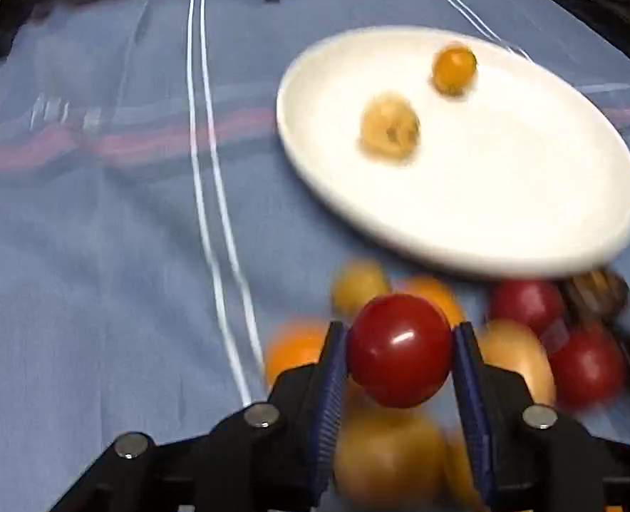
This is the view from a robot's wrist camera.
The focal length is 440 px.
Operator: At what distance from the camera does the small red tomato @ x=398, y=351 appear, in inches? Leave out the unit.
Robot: 4.3
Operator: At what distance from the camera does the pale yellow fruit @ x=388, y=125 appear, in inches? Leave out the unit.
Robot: 9.8
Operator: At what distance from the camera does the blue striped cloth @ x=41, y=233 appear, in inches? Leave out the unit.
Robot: 8.7
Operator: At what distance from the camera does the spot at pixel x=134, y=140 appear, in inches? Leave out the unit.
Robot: 11.1
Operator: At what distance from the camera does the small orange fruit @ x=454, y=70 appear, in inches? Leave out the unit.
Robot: 12.0
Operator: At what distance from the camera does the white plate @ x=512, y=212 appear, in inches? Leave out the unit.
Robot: 9.9
